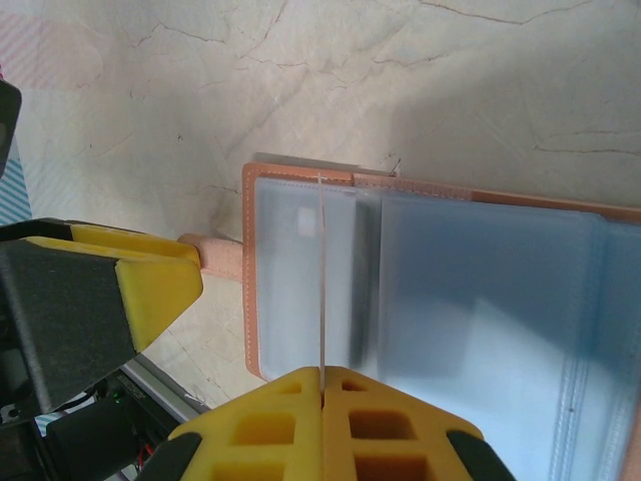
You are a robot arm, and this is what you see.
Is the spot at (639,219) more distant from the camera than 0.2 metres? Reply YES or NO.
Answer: NO
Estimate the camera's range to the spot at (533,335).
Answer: The depth is 10.2 centimetres.
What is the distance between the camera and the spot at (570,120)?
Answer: 9.6 centimetres, roughly.
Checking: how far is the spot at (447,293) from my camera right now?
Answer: 11.7 centimetres from the camera.
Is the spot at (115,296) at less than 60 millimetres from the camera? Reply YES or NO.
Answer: NO
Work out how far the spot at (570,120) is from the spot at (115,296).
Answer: Estimated: 14.7 centimetres.
